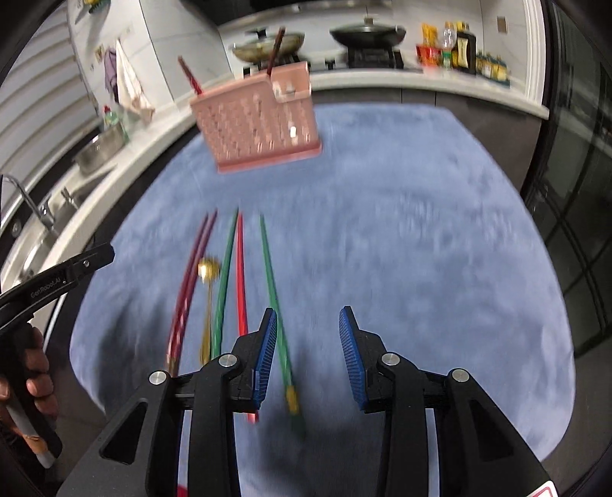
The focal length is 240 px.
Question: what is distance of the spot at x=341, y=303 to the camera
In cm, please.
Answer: Its depth is about 20.0cm.

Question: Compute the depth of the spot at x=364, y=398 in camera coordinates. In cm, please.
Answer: About 6.5cm from the camera.

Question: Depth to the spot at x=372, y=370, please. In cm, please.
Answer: The camera is 7.4cm from the spot at x=372, y=370.

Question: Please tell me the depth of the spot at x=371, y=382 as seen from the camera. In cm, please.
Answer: Looks like 6.9cm.

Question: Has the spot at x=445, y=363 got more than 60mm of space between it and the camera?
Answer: Yes.

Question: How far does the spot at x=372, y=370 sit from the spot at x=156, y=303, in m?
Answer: Straight line: 0.262m.

